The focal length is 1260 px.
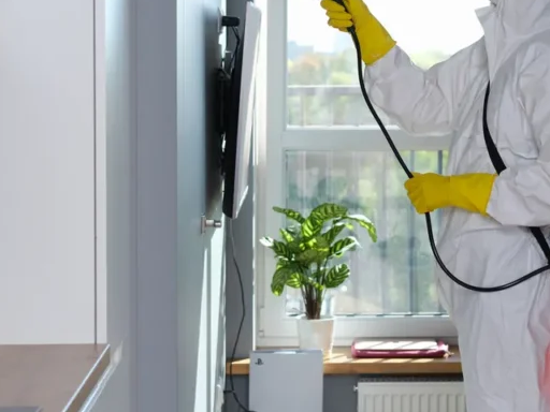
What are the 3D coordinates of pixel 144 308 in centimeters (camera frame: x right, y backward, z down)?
(-25, -242, 19)

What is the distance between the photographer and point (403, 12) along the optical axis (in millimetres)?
4800

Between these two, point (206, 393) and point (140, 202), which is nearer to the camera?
point (140, 202)

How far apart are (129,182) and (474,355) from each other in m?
1.36

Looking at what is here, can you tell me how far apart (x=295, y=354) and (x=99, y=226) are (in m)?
2.48

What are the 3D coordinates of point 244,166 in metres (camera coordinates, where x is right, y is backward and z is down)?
(-0.08, -3.42, -0.11)

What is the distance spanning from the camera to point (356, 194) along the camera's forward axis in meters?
4.83

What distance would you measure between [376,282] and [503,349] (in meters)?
1.62

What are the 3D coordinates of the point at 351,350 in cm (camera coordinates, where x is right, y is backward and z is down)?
(29, -476, 55)

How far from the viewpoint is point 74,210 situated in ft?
6.66

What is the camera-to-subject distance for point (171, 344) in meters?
2.42

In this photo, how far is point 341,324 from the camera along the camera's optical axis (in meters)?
4.86

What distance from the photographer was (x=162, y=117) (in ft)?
7.89

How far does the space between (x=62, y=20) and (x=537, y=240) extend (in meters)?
1.68

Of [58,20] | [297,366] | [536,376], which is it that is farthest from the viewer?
[297,366]

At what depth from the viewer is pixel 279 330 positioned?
16.0ft

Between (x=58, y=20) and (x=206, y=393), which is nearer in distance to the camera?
(x=58, y=20)

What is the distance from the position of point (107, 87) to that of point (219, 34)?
163 cm

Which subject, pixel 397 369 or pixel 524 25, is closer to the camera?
pixel 524 25

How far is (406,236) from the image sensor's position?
483 centimetres

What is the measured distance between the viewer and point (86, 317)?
6.74 feet

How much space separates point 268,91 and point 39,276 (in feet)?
9.36

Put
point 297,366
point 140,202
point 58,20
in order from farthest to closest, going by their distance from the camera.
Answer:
point 297,366
point 140,202
point 58,20
